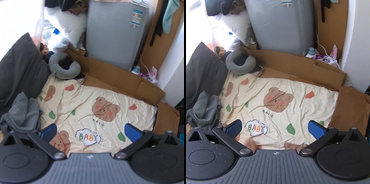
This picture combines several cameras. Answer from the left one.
The camera sees point column 24, row 27 at a depth of 54.0 cm.
Relative to the camera, the bear sheet @ column 91, row 107 sits at a depth of 78.8 cm.
Point column 34, row 113 has a depth from the camera of 60.5 cm.
Measured from the camera, point column 35, row 27 is 60.9 cm away.
From where the picture was taken, point column 81, row 143 is about 59.8 cm away.
